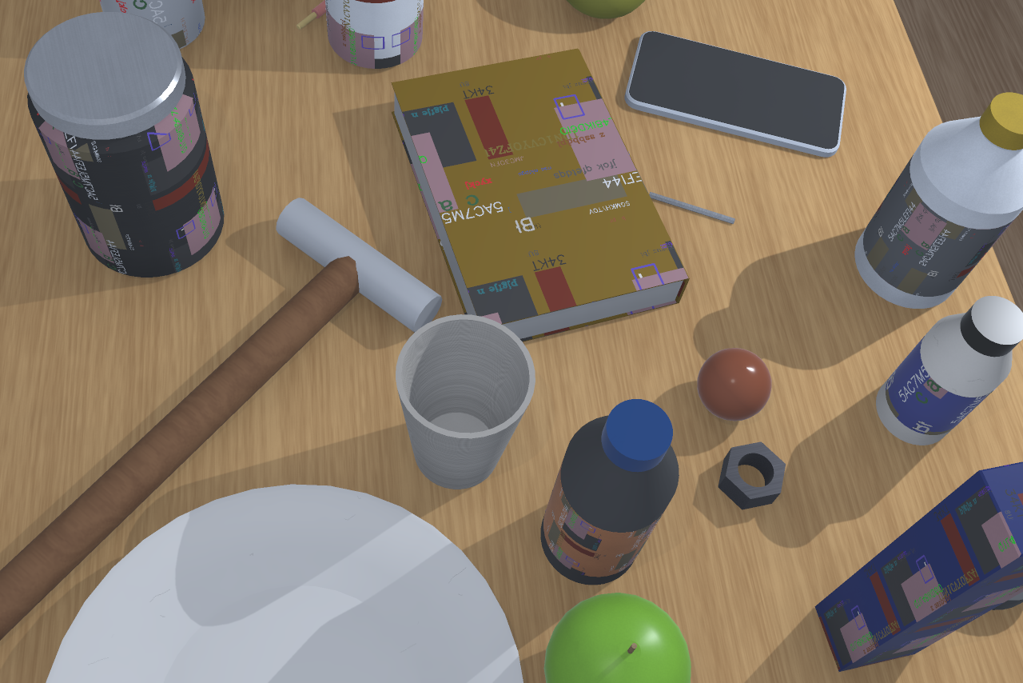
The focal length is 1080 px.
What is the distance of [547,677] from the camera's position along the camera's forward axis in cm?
52.5

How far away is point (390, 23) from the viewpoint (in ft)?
2.341

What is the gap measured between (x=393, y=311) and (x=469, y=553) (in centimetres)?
15.1

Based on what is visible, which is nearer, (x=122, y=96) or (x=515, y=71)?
(x=122, y=96)

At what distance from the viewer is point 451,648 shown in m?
0.551

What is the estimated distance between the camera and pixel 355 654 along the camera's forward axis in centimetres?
55.2

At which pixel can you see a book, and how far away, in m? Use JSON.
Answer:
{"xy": [535, 196], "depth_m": 0.676}

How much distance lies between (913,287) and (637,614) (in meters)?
0.300

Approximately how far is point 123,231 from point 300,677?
0.868 feet

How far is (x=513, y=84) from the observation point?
720mm

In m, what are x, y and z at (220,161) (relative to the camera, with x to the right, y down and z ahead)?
(-0.190, -0.118, 0.703)

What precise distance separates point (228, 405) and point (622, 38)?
15.81 inches

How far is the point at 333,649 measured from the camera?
552 millimetres

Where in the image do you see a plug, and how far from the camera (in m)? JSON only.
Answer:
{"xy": [314, 14], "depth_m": 0.768}

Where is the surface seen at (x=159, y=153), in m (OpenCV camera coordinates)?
(-0.184, -0.098, 0.563)

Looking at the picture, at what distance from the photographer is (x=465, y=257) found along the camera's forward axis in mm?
648

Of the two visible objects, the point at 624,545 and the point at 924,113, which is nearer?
the point at 624,545

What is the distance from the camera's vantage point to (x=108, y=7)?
71.0 cm

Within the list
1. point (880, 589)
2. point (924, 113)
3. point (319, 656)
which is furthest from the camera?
point (924, 113)
